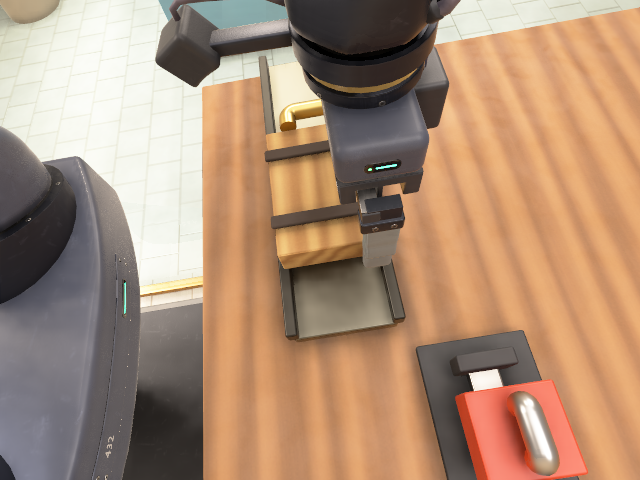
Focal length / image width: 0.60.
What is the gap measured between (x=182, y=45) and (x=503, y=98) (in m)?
0.382

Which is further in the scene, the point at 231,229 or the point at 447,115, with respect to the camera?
the point at 447,115

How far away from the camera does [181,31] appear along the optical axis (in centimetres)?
17.6

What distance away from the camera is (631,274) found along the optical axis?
1.113 ft

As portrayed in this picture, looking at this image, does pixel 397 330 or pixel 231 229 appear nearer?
pixel 397 330

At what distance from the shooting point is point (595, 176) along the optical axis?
1.260 feet

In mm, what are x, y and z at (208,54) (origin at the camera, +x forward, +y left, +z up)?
(184, 53, 88)

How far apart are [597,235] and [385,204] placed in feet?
0.866

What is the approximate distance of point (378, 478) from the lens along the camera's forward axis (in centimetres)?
29.2

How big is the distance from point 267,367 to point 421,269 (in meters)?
0.164

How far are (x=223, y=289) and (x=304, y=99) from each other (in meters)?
0.237

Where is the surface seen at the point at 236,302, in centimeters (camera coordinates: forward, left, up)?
(36.4, 7.8, -5.9)

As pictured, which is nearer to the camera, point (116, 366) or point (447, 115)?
point (116, 366)

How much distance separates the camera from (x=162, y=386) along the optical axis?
850mm

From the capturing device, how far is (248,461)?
30.6cm

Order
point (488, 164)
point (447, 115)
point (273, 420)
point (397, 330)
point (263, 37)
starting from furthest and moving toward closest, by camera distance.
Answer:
point (447, 115)
point (488, 164)
point (397, 330)
point (273, 420)
point (263, 37)

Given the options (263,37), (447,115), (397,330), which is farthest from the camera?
(447,115)

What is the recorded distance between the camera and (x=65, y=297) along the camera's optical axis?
368mm

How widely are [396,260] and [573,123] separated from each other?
0.249 metres

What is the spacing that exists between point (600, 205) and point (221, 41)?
370mm

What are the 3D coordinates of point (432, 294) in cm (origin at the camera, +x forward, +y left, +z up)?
(34.9, -10.1, -4.9)

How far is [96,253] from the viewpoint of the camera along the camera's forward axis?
387mm

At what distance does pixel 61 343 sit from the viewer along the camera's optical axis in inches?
13.72
